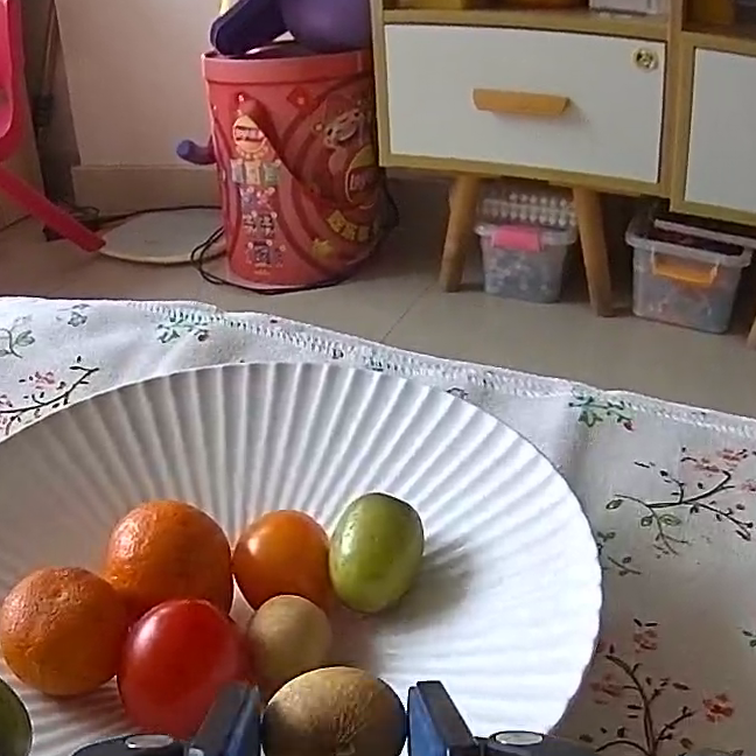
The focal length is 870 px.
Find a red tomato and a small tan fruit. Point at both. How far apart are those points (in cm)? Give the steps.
Red tomato: at (182, 669), depth ≈ 21.1 cm
Small tan fruit: at (288, 636), depth ≈ 22.7 cm
Offset in the image plane ≈ 2.6 cm
Depth offset = 22.7 - 21.1 = 1.6 cm
Distance = sqrt(offset in the image plane^2 + depth offset^2) = sqrt(2.6^2 + 1.6^2) = 3.1 cm
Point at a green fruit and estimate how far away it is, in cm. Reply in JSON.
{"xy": [372, 547], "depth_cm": 24.3}
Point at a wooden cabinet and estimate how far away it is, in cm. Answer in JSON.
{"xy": [525, 95], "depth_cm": 96.0}
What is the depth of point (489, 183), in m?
1.09
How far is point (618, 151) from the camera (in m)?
0.95
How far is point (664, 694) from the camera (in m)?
0.24
